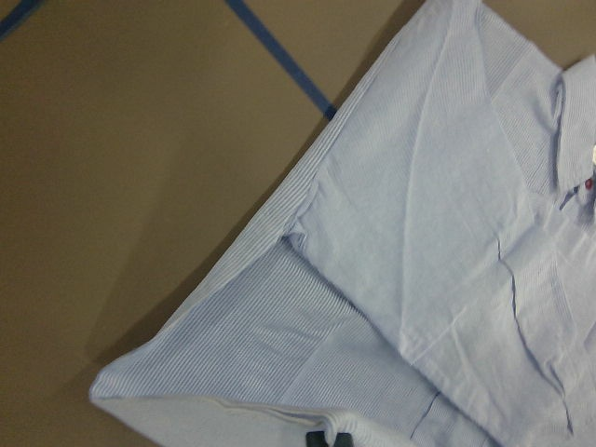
closer to camera: point (202,239) or point (373,250)? Answer: Point (202,239)
point (216,278) vs point (483,135), which is further away Answer: Point (483,135)
Is the separation between point (132,130) and the camera under 24 inches? Answer: Yes
What depth would a depth sensor at the camera report for point (317,298)? Answer: 13.3 inches
How far does the camera sit from point (253,56)? Answer: 11.8 inches
